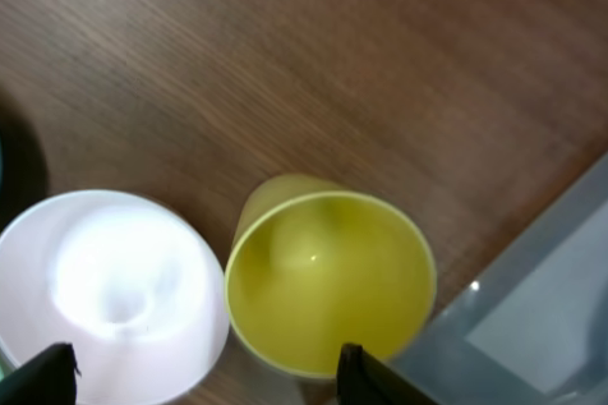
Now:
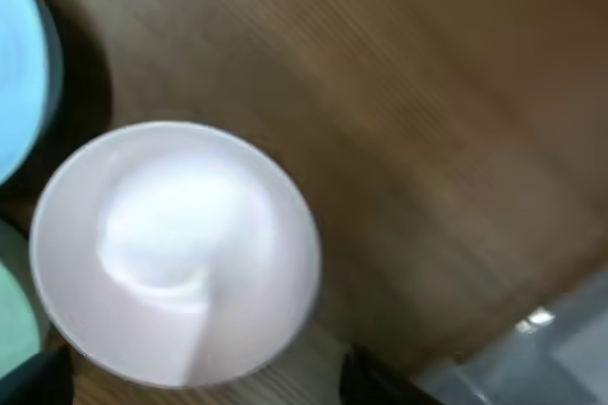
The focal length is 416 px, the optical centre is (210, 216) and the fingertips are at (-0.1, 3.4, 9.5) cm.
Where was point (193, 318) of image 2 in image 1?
[148, 345]
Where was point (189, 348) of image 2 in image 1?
[151, 372]
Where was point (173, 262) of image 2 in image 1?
[121, 299]
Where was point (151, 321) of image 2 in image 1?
[112, 354]
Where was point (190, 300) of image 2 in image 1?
[142, 330]
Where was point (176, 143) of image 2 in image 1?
[99, 202]
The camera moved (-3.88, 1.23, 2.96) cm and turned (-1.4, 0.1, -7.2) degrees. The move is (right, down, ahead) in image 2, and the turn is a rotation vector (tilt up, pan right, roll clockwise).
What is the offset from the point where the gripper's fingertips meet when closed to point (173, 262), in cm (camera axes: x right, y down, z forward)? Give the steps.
Same point in image 1: (121, 299)
Lens distortion: small
Without the rotation = (121, 299) rotated by (1.4, -0.1, 7.2) degrees = (112, 277)
Shift in x = 112 - 173 = -61 px
Pixels from centre = 112 - 210 = -98 px
Depth = (focal length * move right - pixels from centre * move ahead) / shift = (416 * (-3.88) - (-98) * 2.96) / (-61) = (-1614.08 - (-290.08)) / (-61) = -1324 / (-61) = 21.7 cm
Right of the camera = (x - centre x) * depth / focal length = (173 - 210) * 21.7 / 416 = -1.9 cm
Down from the camera = (y - centre y) * depth / focal length = (262 - 216) * 21.7 / 416 = 2.4 cm
Offset = (right, down, depth) - fingertips = (-1.9, 2.4, 21.7) - (-0.1, 3.4, 9.5) = (-1.8, -1.0, 12.2) cm
Would the fingertips close on that exact spot? no
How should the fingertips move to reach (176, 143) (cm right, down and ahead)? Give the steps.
Same point in image 1: (99, 202)
Lens distortion: small
Without the rotation = (99, 202) rotated by (1.4, -0.1, 7.2) degrees = (101, 178)
Shift in x = 101 - 176 = -75 px
Pixels from centre = 101 - 210 = -109 px
Depth = (focal length * move right - pixels from centre * move ahead) / shift = (416 * (-3.88) - (-109) * 2.96) / (-75) = (-1614.08 - (-322.64)) / (-75) = -1291.44 / (-75) = 17.2 cm
Right of the camera = (x - centre x) * depth / focal length = (176 - 210) * 17.2 / 416 = -1.4 cm
Down from the camera = (y - centre y) * depth / focal length = (143 - 216) * 17.2 / 416 = -3.0 cm
Offset = (right, down, depth) - fingertips = (-1.4, -3.0, 17.2) - (-0.1, 3.4, 9.5) = (-1.3, -6.4, 7.7) cm
Would the fingertips close on that exact spot? no
